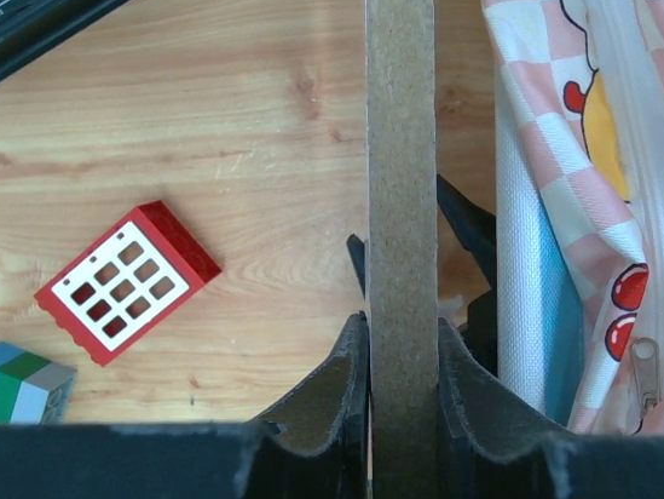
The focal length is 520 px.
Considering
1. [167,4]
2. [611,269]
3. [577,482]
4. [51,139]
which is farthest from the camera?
[51,139]

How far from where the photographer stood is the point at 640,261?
124 mm

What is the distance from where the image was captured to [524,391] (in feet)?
0.46

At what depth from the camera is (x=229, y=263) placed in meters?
0.38

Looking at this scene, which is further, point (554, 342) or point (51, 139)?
point (51, 139)

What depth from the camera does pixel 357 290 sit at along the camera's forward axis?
0.37m

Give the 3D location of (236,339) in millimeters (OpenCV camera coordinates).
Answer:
(-67, 65, 388)

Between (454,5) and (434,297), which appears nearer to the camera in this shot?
(434,297)

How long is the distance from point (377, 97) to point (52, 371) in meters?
0.38

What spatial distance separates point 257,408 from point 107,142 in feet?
0.69

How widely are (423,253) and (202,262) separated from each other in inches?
11.22

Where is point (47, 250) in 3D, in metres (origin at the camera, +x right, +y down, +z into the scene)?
(-0.195, 0.001, 0.394)

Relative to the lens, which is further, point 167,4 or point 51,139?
point 51,139

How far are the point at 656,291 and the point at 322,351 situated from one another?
277 mm

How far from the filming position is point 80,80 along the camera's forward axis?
1.195ft

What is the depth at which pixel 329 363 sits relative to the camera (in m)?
0.10

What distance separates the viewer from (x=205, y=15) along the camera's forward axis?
34.3 centimetres

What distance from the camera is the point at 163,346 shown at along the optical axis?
0.40 m

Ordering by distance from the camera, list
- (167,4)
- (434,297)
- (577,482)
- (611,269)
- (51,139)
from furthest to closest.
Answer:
(51,139) → (167,4) → (611,269) → (434,297) → (577,482)

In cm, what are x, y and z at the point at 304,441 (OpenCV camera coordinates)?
(-0.3, 2.5, 6.8)

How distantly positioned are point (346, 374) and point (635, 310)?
81mm

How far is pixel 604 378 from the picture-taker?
0.13 m

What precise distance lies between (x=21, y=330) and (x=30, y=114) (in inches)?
6.06
